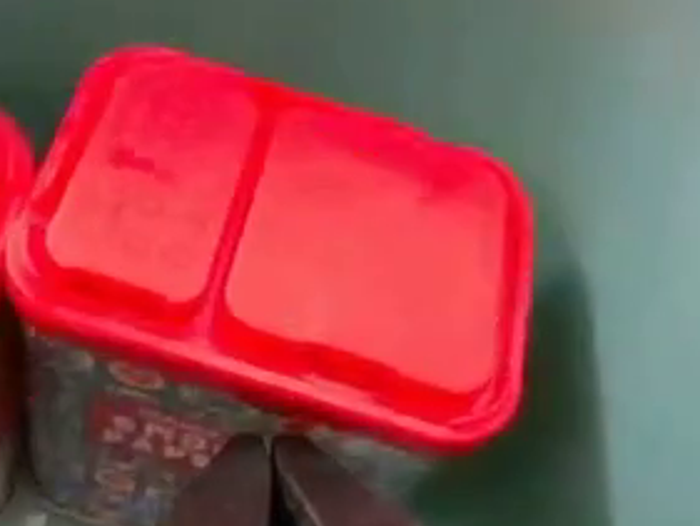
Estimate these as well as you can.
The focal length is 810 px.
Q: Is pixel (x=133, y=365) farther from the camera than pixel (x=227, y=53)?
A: no
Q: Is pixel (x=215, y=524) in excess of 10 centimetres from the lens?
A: no
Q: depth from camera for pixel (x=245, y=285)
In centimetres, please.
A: roughly 9.4 centimetres
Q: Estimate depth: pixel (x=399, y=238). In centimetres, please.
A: roughly 10.3 centimetres
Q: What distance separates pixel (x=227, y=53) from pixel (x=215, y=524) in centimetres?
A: roughly 8.4 centimetres
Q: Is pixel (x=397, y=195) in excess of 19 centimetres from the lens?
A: no
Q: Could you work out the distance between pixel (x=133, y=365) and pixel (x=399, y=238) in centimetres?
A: roughly 3.6 centimetres
